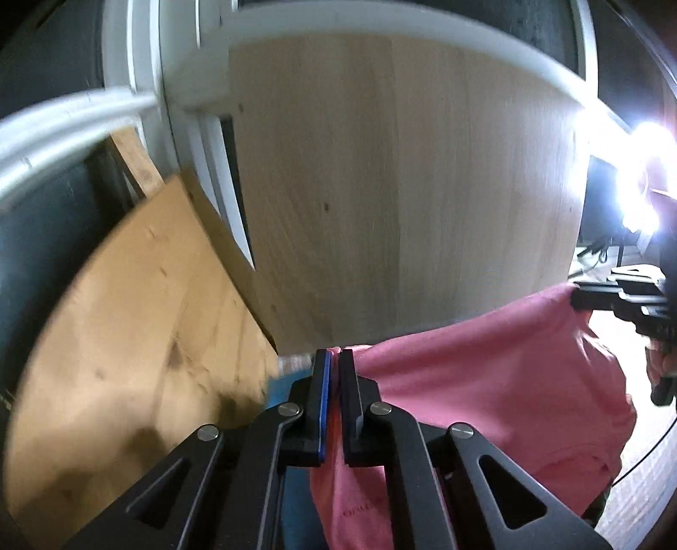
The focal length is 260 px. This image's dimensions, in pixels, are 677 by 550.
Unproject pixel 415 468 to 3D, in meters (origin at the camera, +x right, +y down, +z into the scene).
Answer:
(0.019, 0.046, 0.048)

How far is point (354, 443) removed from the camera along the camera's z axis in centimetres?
6.4

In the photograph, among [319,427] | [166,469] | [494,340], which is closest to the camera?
[166,469]

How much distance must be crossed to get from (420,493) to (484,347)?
127 millimetres

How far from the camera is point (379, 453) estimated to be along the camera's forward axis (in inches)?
2.42

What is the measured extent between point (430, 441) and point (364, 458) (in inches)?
0.80

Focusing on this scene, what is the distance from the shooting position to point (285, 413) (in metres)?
0.069

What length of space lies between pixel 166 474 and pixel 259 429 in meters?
0.031

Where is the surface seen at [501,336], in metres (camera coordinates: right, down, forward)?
(0.108, 0.039, 0.145)

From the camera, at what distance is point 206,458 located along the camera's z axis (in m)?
0.049

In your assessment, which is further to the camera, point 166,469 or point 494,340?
point 494,340

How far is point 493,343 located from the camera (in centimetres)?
14.4

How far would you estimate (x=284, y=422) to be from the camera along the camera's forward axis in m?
0.065

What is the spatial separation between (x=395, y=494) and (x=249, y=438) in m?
0.040

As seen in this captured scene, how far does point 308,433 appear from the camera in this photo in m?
0.065

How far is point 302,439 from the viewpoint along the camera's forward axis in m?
0.063

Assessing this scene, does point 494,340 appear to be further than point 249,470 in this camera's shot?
Yes
